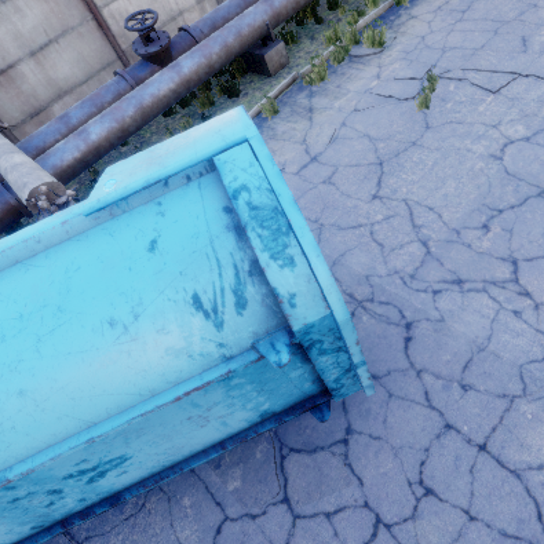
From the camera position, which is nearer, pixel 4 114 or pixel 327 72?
pixel 327 72

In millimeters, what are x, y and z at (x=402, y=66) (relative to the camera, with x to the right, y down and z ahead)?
(2413, -3779, 7655)

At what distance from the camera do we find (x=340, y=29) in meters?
9.15

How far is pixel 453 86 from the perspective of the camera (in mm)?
6913

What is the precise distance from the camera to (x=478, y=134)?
20.1 ft

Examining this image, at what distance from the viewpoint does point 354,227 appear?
19.3ft

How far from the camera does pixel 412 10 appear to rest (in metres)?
8.72

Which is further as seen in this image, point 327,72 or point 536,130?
point 327,72

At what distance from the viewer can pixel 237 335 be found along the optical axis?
9.56 feet

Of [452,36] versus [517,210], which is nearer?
[517,210]

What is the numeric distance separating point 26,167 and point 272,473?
5.00 metres

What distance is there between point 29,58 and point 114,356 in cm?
828

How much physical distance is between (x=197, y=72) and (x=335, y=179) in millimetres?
3397

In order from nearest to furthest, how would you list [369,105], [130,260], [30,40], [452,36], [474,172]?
[130,260], [474,172], [369,105], [452,36], [30,40]

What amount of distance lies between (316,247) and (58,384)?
6.00 feet

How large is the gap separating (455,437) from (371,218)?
9.37ft

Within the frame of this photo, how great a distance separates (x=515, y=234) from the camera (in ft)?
16.6

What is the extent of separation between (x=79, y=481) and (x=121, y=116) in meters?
5.65

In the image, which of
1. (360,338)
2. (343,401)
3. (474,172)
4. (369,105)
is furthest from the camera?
(369,105)

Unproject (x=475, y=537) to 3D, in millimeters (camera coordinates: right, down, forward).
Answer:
(1640, 2100, 3689)

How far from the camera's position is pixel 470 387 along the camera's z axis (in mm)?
4305

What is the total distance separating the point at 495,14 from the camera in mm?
7732

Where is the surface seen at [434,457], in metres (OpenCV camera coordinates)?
(1.47, 1.65, 4.09)
